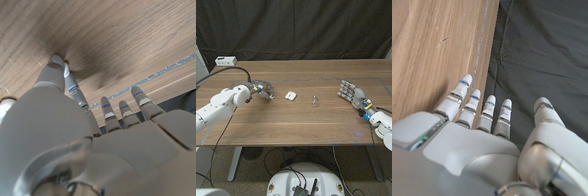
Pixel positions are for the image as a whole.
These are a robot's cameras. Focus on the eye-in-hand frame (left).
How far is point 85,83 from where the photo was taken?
19.9 cm

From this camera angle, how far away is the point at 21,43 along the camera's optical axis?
110 mm

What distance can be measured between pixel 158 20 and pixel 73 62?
10.3 centimetres

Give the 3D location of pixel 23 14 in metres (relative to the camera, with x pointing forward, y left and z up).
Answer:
(0.092, 0.057, 0.058)

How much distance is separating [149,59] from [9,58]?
0.607 feet

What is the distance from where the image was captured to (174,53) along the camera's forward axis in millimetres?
202

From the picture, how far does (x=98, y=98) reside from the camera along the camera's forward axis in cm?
26.8

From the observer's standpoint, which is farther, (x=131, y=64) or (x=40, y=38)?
(x=131, y=64)

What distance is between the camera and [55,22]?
4.06 inches

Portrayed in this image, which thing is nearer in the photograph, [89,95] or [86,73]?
[86,73]

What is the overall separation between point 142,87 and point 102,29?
201mm

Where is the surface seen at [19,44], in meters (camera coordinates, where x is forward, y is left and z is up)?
(0.110, 0.072, 0.045)

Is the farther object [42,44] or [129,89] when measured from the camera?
[129,89]

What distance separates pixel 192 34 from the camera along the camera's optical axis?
6.79 inches

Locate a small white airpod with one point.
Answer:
(65,68)

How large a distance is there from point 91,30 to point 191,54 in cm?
20.0

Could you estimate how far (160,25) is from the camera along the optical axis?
14.2 cm

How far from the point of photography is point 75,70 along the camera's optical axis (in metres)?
0.16
